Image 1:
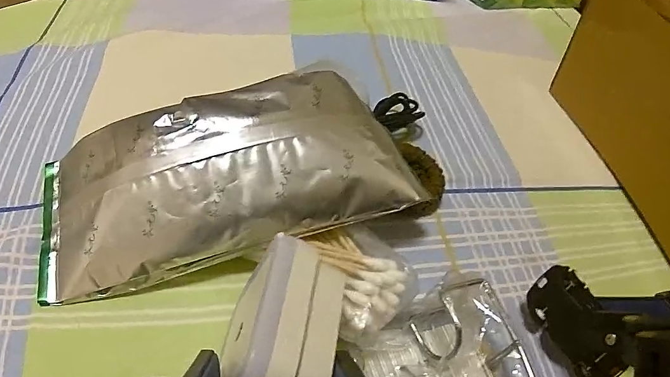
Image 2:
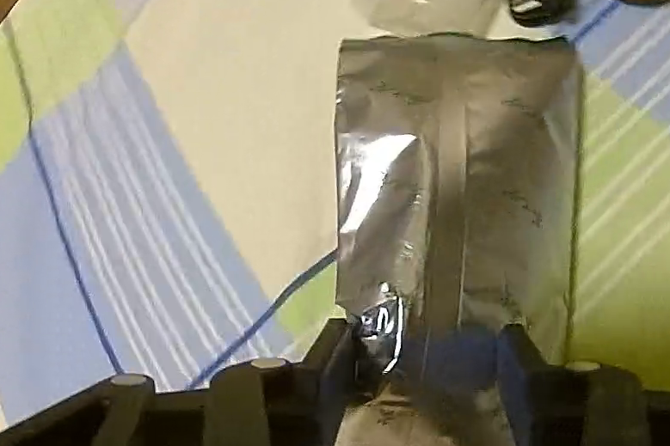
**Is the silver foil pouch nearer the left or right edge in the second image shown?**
Right.

